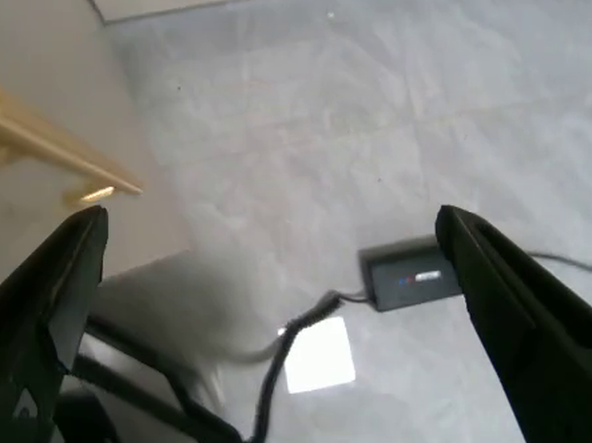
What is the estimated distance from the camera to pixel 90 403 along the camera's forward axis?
515 millimetres

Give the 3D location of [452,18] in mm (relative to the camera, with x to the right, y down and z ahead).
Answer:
(288, -381, 862)

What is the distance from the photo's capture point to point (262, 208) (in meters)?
0.81

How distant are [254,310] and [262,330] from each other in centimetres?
4.1

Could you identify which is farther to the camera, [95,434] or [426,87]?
[426,87]

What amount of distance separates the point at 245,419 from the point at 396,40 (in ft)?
2.52

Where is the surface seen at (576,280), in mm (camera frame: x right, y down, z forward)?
(533, 115, 906)

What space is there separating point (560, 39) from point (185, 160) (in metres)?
0.73

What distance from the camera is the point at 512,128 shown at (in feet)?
2.85

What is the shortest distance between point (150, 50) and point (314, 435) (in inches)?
31.09

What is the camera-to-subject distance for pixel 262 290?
0.81m

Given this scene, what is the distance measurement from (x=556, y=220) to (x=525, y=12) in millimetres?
396

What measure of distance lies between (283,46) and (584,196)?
0.63m

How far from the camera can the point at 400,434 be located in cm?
85.7

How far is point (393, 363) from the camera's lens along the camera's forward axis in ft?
2.81

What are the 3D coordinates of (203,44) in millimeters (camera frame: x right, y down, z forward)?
(-172, -329, 801)

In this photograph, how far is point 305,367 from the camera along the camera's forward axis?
833mm

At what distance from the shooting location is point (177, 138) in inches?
31.13

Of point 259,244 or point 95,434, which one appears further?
point 259,244

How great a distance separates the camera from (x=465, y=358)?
34.46 inches

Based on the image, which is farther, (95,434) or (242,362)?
(242,362)
